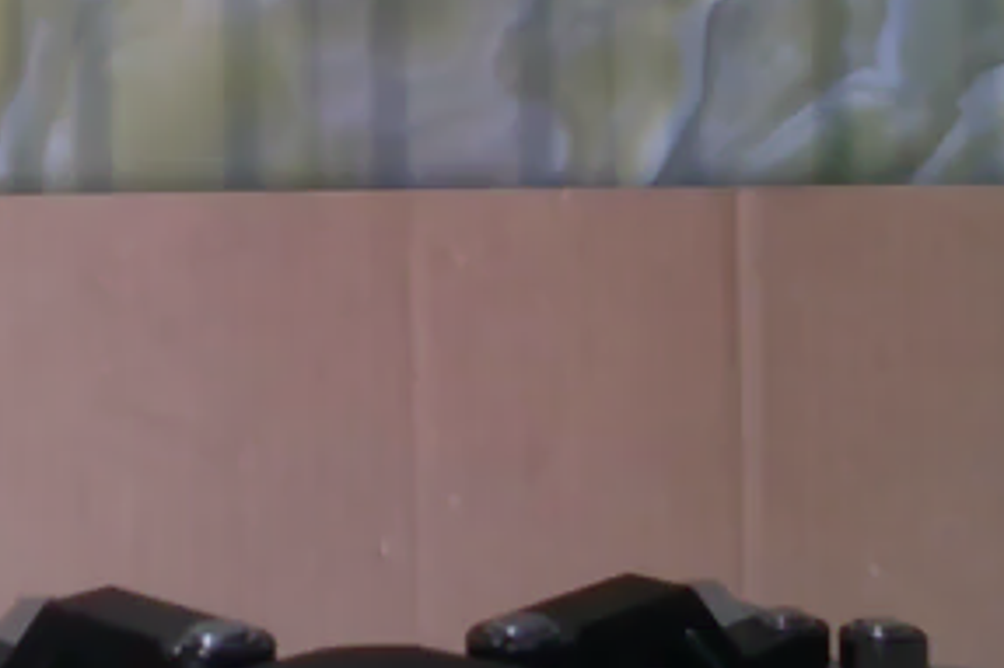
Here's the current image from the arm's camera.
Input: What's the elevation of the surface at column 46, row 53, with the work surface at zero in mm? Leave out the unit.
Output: 0
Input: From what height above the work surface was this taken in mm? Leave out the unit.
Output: 421
